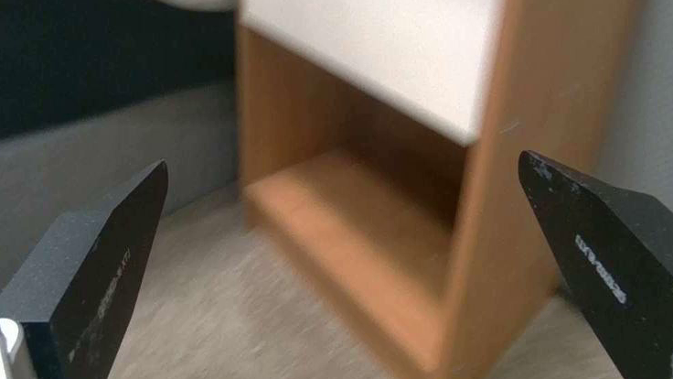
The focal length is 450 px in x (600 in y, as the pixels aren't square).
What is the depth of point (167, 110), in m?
0.69
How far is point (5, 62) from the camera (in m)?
0.54
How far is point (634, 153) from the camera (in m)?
0.59
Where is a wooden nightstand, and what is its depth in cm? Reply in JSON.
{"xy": [416, 137], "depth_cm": 83.0}
